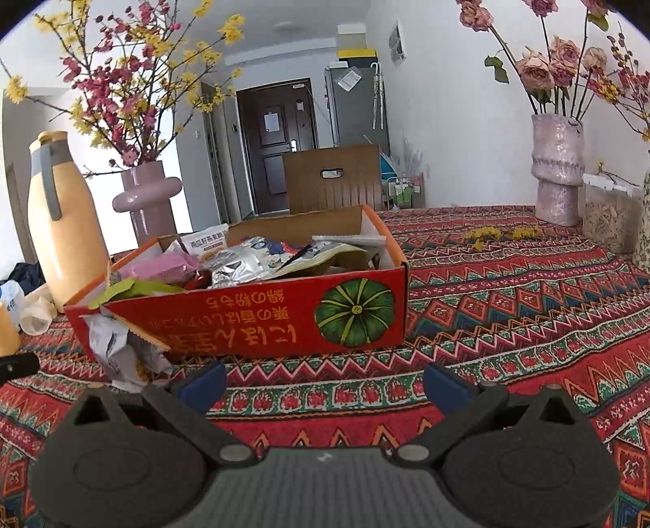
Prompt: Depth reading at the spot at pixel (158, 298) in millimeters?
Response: 203

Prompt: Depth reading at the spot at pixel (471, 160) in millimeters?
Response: 1152

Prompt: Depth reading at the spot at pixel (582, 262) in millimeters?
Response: 320

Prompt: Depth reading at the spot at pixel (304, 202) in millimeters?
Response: 1173

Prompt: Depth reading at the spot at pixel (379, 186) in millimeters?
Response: 1129

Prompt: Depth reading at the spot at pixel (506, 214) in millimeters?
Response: 573

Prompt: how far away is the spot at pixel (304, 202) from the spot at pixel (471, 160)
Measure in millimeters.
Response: 775

